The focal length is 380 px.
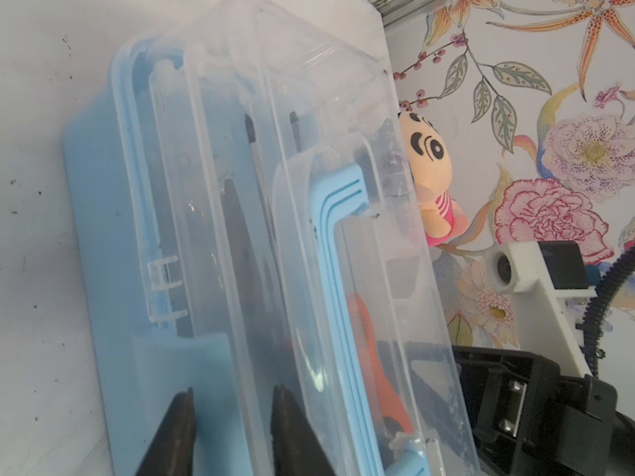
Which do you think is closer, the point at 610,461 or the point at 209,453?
the point at 209,453

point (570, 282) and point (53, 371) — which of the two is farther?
point (570, 282)

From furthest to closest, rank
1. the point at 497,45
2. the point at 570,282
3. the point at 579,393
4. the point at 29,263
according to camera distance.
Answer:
the point at 497,45 → the point at 570,282 → the point at 579,393 → the point at 29,263

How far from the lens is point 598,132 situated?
2.061 feet

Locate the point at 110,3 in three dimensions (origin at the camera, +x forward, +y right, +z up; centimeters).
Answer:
(20.3, -12.9, 13.8)

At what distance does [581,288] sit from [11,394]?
1.067ft

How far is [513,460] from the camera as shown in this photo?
0.235 m

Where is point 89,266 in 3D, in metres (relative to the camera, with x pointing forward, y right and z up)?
(0.165, -0.110, -0.013)

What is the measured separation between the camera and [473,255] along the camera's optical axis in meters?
0.713

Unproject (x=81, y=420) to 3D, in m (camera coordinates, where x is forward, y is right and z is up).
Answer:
(0.167, -0.112, -0.082)

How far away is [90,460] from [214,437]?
11.9 cm

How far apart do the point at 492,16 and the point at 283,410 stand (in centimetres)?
76.3

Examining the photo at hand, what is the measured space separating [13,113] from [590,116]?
0.723 metres

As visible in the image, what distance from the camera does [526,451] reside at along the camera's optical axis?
241mm

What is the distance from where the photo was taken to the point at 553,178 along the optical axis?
65.6 centimetres

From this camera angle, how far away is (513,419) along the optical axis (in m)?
0.244

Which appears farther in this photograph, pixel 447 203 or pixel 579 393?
pixel 447 203

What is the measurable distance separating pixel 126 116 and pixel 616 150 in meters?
0.689

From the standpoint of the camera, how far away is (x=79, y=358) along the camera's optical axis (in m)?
0.169

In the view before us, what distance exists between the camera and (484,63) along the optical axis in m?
0.687

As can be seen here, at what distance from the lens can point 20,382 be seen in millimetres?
146

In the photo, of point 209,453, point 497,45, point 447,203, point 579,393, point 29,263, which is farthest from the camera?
point 497,45

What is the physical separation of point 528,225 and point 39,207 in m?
0.687
